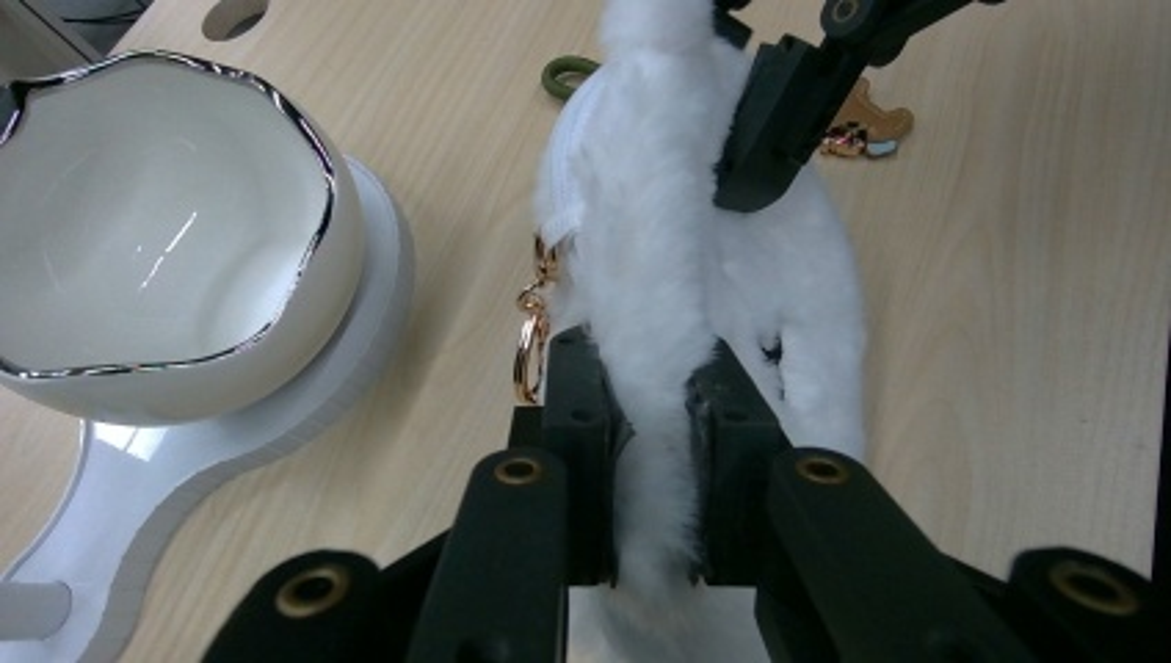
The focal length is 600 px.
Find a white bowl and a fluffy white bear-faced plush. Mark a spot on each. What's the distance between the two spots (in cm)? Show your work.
White bowl: pixel (180, 214), depth ≈ 24.7 cm
Fluffy white bear-faced plush: pixel (689, 274), depth ≈ 10.0 cm
Difference in the image plane ≈ 18.9 cm
Depth difference = 24.7 - 10.0 = 14.7 cm
Straight-line distance = √(difference in the image plane² + depth difference²) = √(18.9² + 14.7²) = 23.9 cm
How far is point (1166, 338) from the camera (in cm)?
20.2
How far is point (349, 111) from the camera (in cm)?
33.2
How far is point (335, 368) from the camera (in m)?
0.249
